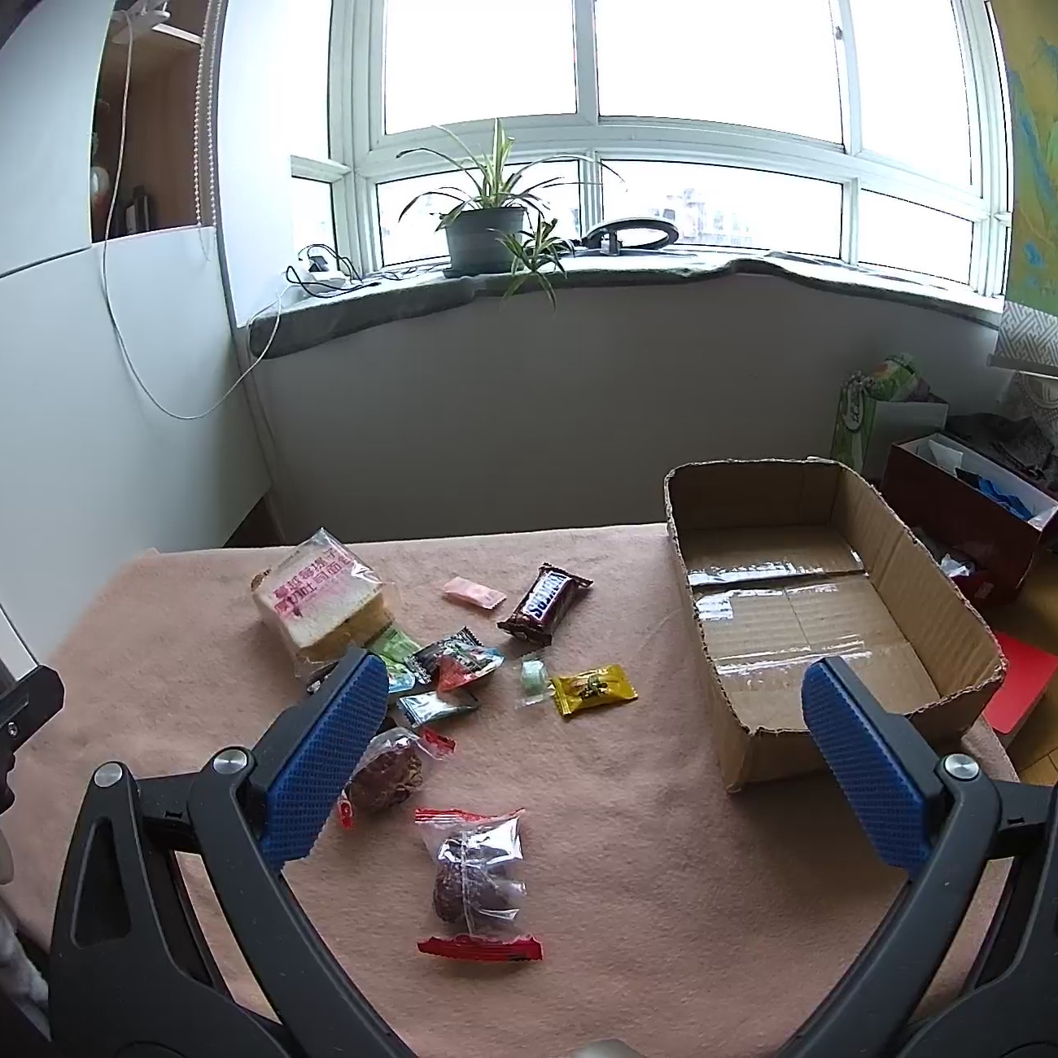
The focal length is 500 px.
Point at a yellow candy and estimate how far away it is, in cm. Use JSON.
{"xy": [593, 688], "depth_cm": 28.7}
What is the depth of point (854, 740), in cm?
7.9
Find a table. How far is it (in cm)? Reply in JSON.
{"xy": [671, 855], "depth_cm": 19.8}
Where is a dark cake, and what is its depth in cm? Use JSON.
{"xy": [475, 876], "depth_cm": 17.1}
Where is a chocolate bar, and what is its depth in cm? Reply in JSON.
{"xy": [546, 605], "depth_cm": 33.6}
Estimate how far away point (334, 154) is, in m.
1.045
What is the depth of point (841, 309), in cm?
76.6
